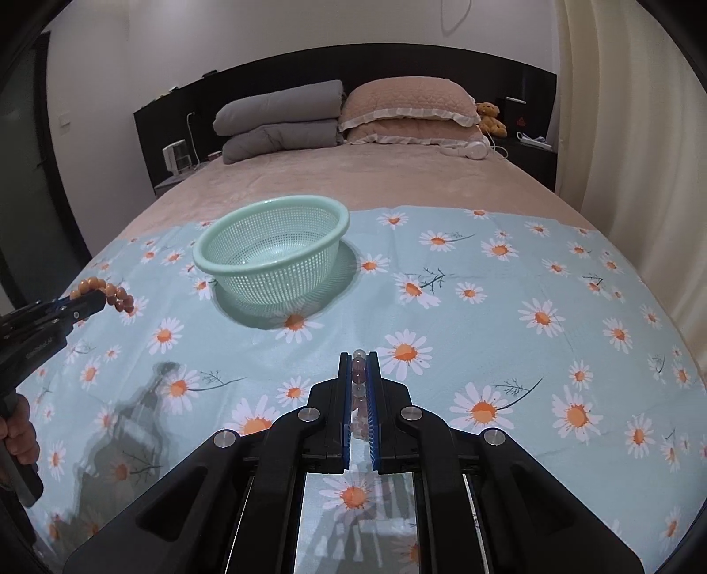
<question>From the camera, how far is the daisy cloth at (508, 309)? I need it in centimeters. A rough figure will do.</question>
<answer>Its depth is about 29 centimeters.</answer>
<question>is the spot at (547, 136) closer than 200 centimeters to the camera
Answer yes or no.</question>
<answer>yes</answer>
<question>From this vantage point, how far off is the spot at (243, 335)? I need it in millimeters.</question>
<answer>296 millimeters.</answer>
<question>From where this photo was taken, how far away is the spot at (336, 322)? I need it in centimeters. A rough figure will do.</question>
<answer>Approximately 30 centimeters.</answer>
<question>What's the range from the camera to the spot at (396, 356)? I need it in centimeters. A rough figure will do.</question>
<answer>It's 26 centimeters away.</answer>
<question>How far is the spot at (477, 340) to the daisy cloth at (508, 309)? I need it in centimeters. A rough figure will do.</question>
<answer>Roughly 7 centimeters.</answer>
